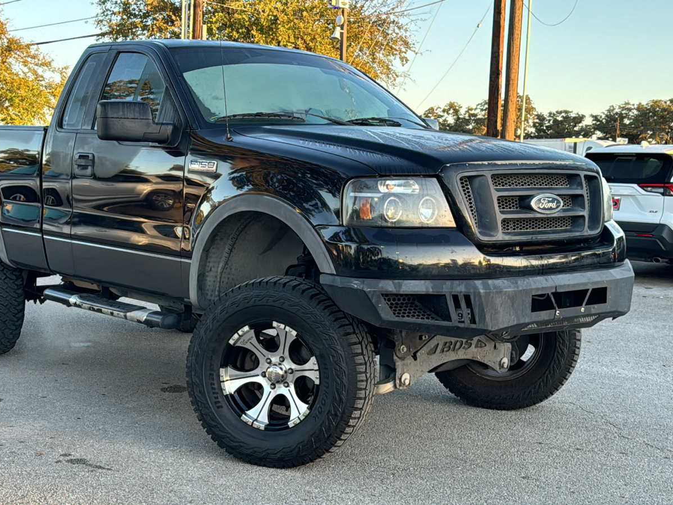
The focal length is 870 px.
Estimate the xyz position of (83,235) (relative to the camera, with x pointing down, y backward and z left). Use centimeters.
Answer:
(-10, -513, 150)

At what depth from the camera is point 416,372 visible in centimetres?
420

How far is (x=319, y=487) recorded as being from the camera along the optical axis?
3.76m

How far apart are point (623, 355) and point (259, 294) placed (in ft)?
12.4

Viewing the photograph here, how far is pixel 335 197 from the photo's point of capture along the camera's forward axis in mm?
3760

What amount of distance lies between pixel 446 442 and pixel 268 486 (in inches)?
44.2

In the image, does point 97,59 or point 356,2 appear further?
point 356,2

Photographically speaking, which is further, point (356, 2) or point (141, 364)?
point (356, 2)

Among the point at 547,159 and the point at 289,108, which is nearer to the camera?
the point at 547,159

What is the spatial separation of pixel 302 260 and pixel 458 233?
87cm

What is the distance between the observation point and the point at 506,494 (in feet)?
12.3

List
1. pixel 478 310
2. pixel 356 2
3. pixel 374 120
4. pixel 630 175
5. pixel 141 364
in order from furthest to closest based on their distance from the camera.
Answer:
pixel 356 2 → pixel 630 175 → pixel 141 364 → pixel 374 120 → pixel 478 310

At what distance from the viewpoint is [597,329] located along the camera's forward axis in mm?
7804

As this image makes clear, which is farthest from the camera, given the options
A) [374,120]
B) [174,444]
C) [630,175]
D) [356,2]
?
[356,2]

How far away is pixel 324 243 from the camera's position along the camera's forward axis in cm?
378

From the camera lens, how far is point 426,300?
368 centimetres

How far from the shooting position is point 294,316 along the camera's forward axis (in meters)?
3.86

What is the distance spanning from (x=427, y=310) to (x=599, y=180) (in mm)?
1240

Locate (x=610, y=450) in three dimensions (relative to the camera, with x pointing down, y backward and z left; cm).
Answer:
(98, -440, -136)

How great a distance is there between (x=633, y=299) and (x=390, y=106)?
525 centimetres

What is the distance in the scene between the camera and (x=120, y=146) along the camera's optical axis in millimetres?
4891

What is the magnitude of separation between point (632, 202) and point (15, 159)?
773cm

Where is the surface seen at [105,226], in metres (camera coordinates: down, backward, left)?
(-0.15, -4.95, 1.32)
